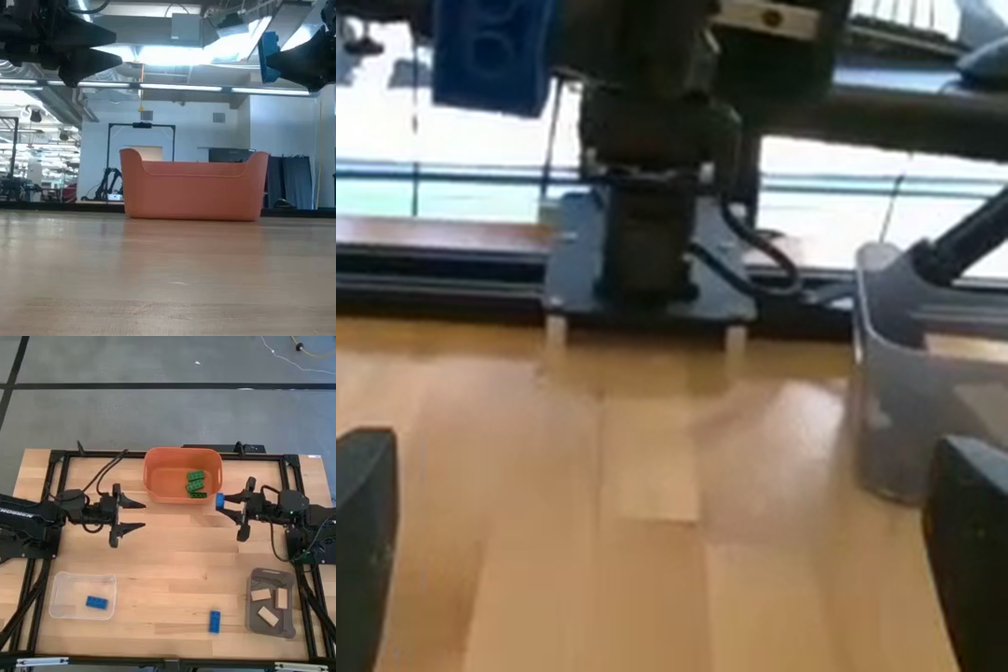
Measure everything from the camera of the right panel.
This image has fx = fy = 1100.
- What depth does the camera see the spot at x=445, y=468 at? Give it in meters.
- 0.508 m.
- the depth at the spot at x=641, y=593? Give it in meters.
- 0.443 m.
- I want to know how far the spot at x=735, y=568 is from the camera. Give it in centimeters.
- 46.2 cm.
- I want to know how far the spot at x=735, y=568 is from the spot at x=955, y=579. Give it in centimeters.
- 36.8 cm.
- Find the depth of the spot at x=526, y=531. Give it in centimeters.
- 47.2 cm.
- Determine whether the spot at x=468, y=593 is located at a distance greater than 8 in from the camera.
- Yes.
